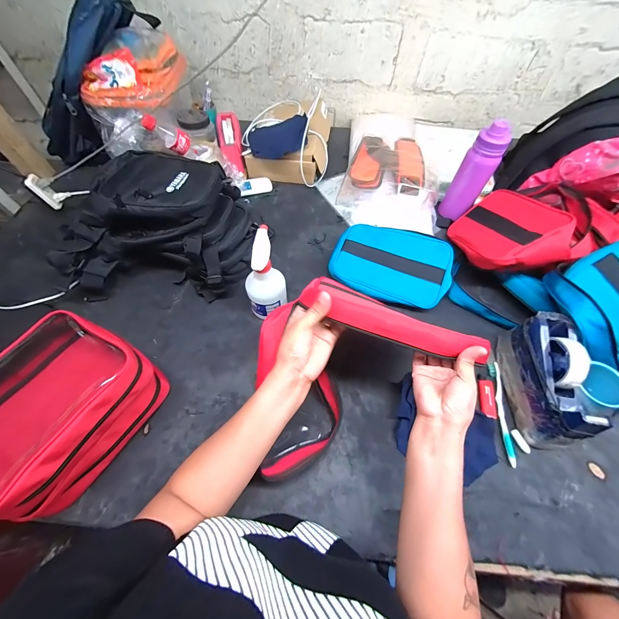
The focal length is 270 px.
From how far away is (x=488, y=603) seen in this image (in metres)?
0.971

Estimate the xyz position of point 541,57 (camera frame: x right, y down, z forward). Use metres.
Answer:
(0.714, -0.776, 0.821)

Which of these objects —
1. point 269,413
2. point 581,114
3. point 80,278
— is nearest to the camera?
point 269,413

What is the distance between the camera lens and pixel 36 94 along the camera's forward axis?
1067 mm

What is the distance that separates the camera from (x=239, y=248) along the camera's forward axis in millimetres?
592

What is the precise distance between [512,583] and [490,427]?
1036mm

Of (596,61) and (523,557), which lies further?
(596,61)

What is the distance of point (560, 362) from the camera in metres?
0.434

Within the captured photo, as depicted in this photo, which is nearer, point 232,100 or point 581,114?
point 581,114

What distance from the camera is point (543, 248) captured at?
1.642ft

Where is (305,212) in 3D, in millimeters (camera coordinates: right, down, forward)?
(-12, -282, 773)

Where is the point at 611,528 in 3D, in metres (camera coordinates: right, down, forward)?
(0.458, 0.332, 0.404)

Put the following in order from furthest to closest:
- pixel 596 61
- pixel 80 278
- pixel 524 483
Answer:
pixel 596 61 > pixel 80 278 > pixel 524 483

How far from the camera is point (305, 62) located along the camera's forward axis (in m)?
0.898

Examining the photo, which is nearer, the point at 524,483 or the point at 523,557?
the point at 523,557

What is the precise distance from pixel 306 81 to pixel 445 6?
44.1 cm

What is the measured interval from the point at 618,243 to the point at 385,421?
20.70 inches

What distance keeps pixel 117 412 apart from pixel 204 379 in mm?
145

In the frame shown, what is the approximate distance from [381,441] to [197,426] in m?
0.324

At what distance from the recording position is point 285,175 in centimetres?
81.2

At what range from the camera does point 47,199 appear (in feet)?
2.176

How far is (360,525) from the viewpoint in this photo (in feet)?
1.310

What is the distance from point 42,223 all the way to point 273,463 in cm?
85.1
